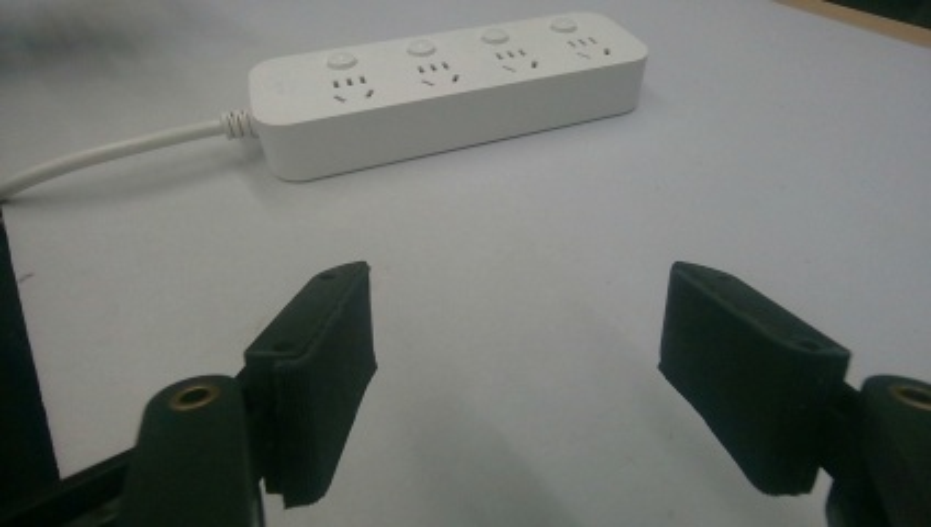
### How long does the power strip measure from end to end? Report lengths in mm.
195mm.

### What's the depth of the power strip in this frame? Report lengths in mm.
212mm.

